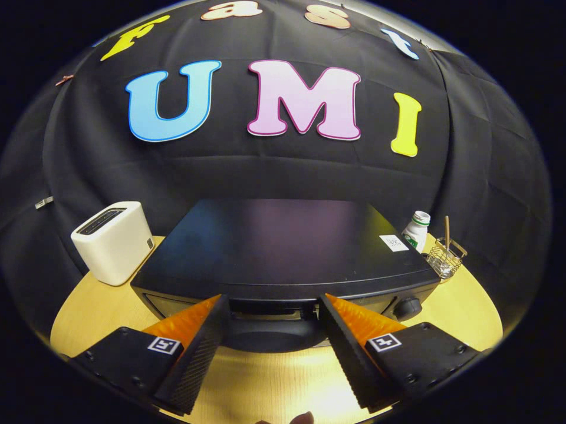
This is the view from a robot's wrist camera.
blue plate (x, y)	blue plate not found
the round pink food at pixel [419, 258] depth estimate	round pink food not found
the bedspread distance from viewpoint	not in frame
